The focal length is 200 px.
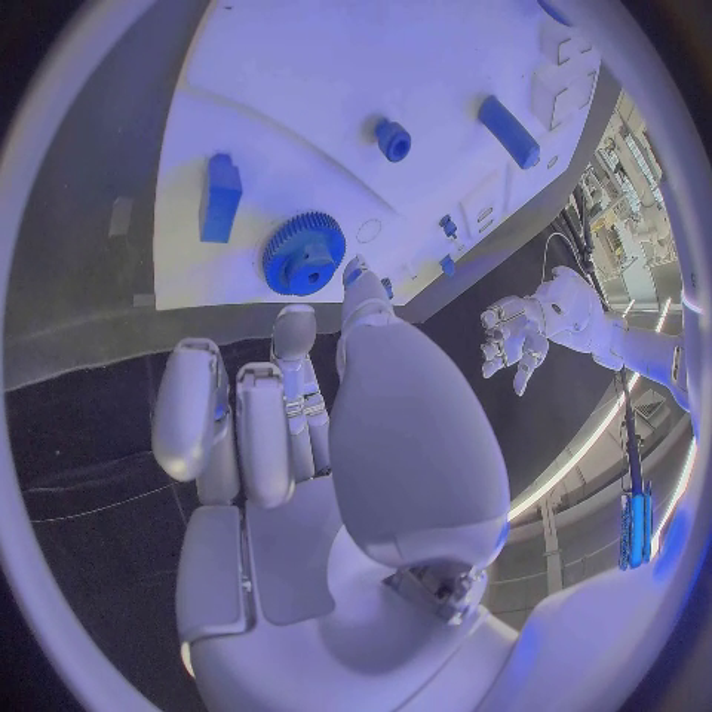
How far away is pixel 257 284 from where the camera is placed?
0.456 ft

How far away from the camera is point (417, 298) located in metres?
0.41

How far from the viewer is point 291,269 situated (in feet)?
0.39

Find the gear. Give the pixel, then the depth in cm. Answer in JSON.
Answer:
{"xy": [303, 252], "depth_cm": 11.5}

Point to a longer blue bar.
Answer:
(508, 132)

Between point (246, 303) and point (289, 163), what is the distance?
9.9 cm

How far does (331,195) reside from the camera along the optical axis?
0.349ft

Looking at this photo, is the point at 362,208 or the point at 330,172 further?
the point at 362,208

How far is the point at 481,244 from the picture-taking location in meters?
0.30

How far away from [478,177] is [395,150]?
0.465 feet

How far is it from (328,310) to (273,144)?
18.6 cm

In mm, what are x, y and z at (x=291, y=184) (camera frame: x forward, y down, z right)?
(88, -72, -30)

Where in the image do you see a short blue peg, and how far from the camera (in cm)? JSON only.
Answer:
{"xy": [393, 140], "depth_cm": 6.3}

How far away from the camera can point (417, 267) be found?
26.6 cm

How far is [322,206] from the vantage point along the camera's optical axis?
0.363 ft

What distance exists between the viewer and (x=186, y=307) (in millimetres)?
112

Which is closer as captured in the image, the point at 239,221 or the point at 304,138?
the point at 304,138

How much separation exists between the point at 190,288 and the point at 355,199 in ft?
0.39

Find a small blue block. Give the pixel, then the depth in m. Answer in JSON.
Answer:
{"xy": [220, 196], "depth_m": 0.052}

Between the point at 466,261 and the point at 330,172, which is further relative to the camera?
the point at 466,261

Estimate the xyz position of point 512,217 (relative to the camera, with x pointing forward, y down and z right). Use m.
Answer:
(0.249, -0.195, 0.288)
